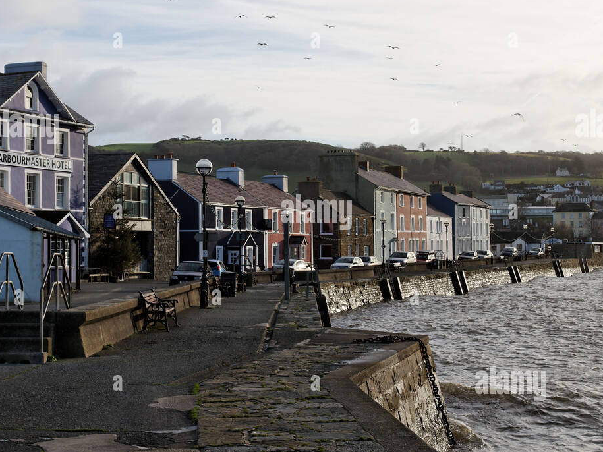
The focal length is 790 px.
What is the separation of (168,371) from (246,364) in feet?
4.08

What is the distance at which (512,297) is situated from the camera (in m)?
59.6

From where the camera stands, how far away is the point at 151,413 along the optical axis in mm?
9255

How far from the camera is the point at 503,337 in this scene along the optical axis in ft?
108

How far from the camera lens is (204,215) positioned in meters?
27.1

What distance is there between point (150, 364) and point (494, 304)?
137 feet

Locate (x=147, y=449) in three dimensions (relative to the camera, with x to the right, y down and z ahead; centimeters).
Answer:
(-147, 213, 754)

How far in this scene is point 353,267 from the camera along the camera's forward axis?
59.8m

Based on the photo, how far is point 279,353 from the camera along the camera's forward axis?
14.1 metres

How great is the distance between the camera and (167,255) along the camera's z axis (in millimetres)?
53961

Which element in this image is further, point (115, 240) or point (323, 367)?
point (115, 240)

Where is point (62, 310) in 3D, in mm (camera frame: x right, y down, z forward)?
(-4523, 1595, 15080)

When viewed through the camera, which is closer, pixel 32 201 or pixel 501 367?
pixel 501 367

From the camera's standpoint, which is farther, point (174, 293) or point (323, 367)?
point (174, 293)

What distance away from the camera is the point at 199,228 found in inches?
2270

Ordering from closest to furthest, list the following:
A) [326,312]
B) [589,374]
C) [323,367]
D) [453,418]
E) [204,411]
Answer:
[204,411] → [323,367] → [453,418] → [589,374] → [326,312]

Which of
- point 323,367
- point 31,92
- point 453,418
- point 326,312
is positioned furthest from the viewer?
point 31,92

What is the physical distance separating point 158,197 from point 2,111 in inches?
580

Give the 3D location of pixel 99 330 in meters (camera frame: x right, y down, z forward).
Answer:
(-3.92, 2.03, 15.40)

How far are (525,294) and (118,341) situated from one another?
50961mm

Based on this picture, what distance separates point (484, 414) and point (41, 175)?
3211cm

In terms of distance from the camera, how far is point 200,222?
57.1 m

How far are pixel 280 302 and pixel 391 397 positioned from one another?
1677 centimetres
